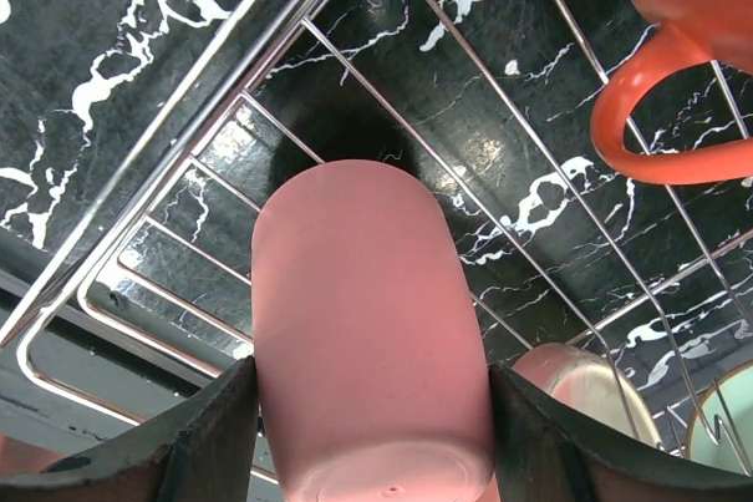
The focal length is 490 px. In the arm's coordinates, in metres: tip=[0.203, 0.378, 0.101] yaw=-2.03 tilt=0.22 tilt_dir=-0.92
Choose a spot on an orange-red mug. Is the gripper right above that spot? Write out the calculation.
Orange-red mug: pixel (701, 31)
Where the gripper would land: (374, 367)
Offset right in the picture ≈ 0.089 m
Offset up in the picture ≈ 0.084 m
Picture right, in the arm's axes = (cos(yaw), sin(yaw)) = (cos(-2.03), sin(-2.03)) = (-0.443, -0.896)
Picture up, in the arm's axes = (-sin(yaw), cos(yaw)) = (0.896, -0.443)
Move = offset right × picture right + offset up × picture up = 0.089 × (-0.443, -0.896) + 0.084 × (0.896, -0.443) = (0.036, -0.117) m
New position = tip + move = (0.203, 0.378) + (0.036, -0.117) = (0.239, 0.261) m
Distance to move = √(0.036² + (-0.117)²) = 0.122 m
Lined up (within 0.02 m)? 0.122 ≥ 0.02, so no
